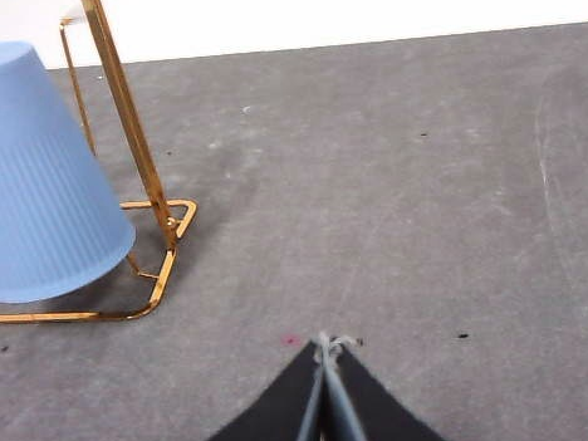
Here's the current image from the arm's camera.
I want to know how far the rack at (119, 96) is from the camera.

12.6 inches.

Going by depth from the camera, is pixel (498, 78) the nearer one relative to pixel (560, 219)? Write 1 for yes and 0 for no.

0

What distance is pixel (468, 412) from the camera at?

9.5 inches.

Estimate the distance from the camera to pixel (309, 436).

3.9 inches.

